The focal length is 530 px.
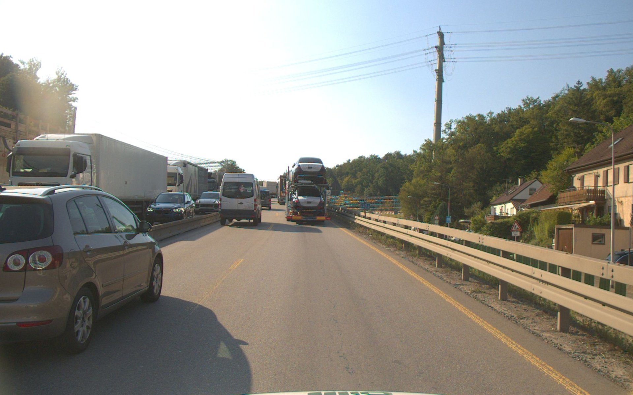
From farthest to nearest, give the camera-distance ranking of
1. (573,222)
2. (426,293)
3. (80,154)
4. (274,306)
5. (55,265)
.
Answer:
(573,222)
(80,154)
(426,293)
(274,306)
(55,265)

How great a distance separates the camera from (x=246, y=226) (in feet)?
88.4

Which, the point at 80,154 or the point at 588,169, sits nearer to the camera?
the point at 80,154

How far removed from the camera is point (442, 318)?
6.66 meters

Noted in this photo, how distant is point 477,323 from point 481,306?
923mm

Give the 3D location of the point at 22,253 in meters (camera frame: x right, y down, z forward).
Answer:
(-2.34, 0.44, 4.18)

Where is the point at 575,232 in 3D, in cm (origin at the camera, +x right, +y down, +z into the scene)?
(1694, 246, 3548)

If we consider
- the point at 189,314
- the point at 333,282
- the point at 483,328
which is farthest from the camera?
the point at 333,282

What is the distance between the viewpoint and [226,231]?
22660mm

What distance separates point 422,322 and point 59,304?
4.05m

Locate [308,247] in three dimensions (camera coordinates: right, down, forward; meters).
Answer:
(-0.40, 1.53, 16.01)

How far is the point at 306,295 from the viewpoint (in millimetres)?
8297

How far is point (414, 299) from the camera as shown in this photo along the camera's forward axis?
7.98m

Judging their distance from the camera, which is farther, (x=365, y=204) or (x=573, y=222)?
(x=573, y=222)

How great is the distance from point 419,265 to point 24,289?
920 cm

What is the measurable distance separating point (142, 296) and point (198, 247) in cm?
888

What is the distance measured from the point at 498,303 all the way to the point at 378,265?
14.2ft

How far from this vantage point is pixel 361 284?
9335 mm

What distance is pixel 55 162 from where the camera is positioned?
898 inches

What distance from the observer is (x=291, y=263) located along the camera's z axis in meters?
12.1

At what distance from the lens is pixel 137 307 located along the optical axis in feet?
22.7

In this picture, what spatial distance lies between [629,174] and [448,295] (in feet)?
119

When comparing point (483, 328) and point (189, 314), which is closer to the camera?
point (483, 328)
